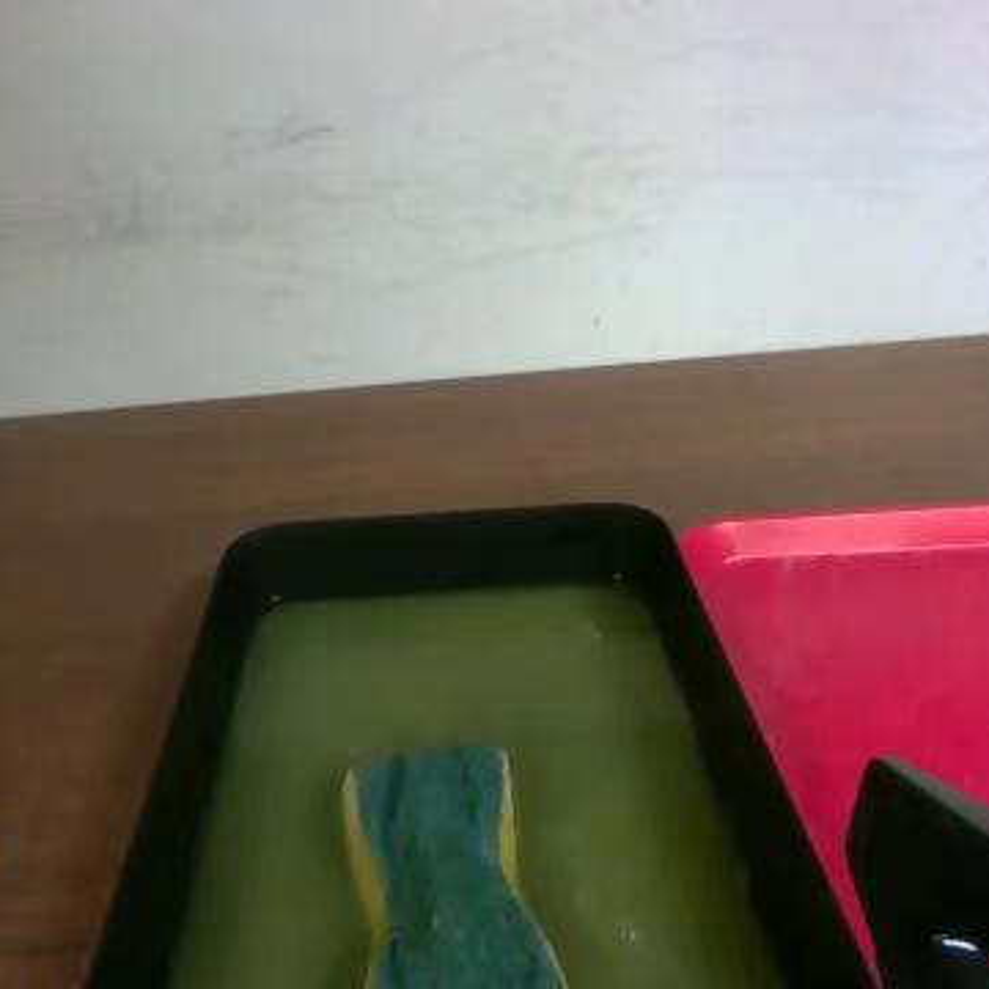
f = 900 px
[request] Please say distance from gripper finger tip until the sponge.
[1] 86 millimetres
[2] 164 millimetres
[reply] 2
